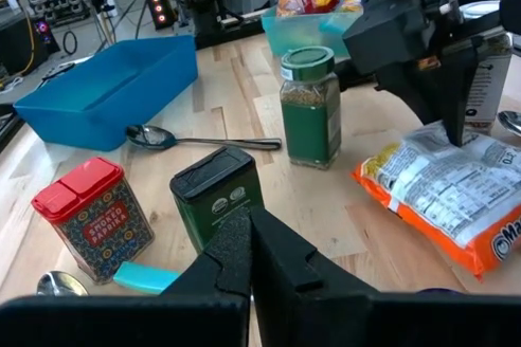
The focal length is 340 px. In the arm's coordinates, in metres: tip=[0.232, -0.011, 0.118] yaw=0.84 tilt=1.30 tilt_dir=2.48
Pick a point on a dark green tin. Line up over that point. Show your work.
Dark green tin: pixel (217, 192)
Spot straight below the gripper: below the image
Gap right in the image ≈ -0.025 m
Gap up in the image ≈ 0.096 m
Image right, in the arm's axes = (cos(yaw), sin(yaw)) = (cos(0.84), sin(0.84)) = (0.667, 0.745)
Image up, in the arm's axes = (-sin(yaw), cos(yaw)) = (-0.745, 0.667)
Move = gap right × image right + gap up × image up = -0.025 × (0.667, 0.745) + 0.096 × (-0.745, 0.667) = (-0.088, 0.045) m
Target = tip + move = (0.232, -0.011) + (-0.088, 0.045) = (0.144, 0.034) m
Distance to move = √((-0.088)² + 0.045²) = 0.099 m
Lined up to begin with (within 0.02 m)? 0.099 ≥ 0.02, so no
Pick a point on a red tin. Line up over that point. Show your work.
Red tin: pixel (93, 215)
Spot straight below the gripper: below the image
Gap right in the image ≈ -0.123 m
Gap up in the image ≈ 0.107 m
Image right, in the arm's axes = (cos(yaw), sin(yaw)) = (cos(0.84), sin(0.84)) = (0.667, 0.745)
Image up, in the arm's axes = (-sin(yaw), cos(yaw)) = (-0.745, 0.667)
Move = gap right × image right + gap up × image up = -0.123 × (0.667, 0.745) + 0.107 × (-0.745, 0.667) = (-0.162, -0.020) m
Target = tip + move = (0.232, -0.011) + (-0.162, -0.020) = (0.070, -0.031) m
Distance to move = √((-0.162)² + (-0.020)²) = 0.163 m
Lined up to begin with (within 0.02 m)? 0.163 ≥ 0.02, so no
